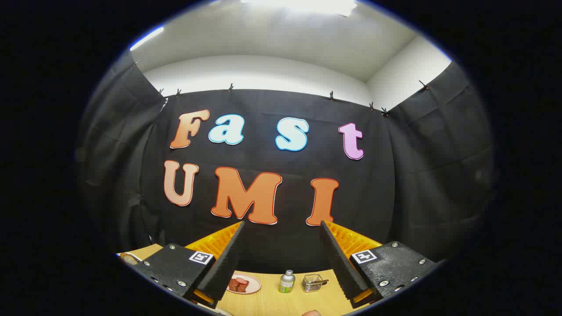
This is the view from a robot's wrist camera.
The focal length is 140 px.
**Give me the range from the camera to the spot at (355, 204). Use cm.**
Around 69.4 centimetres

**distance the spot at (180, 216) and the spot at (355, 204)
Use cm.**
Around 103.4 centimetres

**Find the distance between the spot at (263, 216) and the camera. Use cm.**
Around 65.5 centimetres

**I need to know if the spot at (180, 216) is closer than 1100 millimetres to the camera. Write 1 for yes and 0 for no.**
1

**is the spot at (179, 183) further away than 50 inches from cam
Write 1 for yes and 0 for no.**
0

